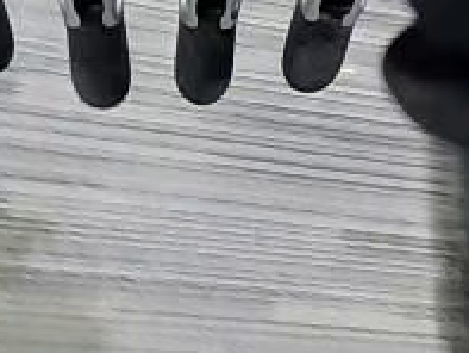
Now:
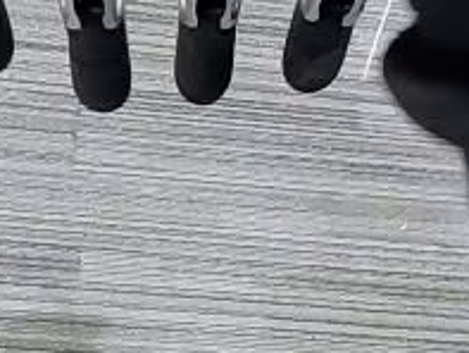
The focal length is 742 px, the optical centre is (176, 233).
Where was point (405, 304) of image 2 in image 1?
[348, 146]
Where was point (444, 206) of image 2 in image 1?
hidden
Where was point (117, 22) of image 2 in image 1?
on the gripper
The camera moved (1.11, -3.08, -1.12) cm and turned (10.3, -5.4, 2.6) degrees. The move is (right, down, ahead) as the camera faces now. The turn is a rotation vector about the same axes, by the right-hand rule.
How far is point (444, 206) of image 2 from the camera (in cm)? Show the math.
In image 1: hidden, so can't triangulate
Estimated depth ≈ 74.2 cm
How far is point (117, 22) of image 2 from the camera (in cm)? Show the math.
In image 1: it moves with the camera, so can't triangulate
Estimated depth ≈ 17.9 cm
